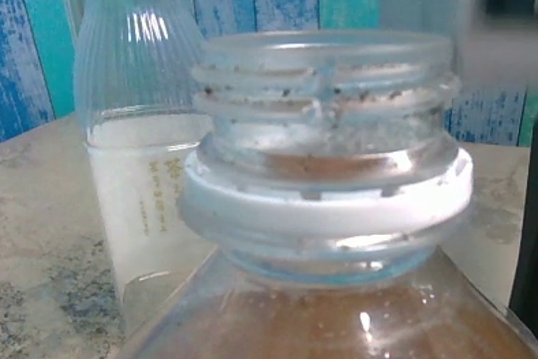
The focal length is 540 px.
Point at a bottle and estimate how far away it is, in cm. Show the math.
Pixel: (138, 44)
Endpoints: (83, 126), (199, 114)
Apparent size = √((199 − 83)² + (126 − 114)²) = 117 px
Physical size ≈ 4.5 cm
Distance from the camera = focal length × physical size ÷ apparent size = 540 × 4.5 ÷ 117 = 20.8 cm
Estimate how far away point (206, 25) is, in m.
0.67
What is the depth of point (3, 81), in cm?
60.6
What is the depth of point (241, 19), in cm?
65.5
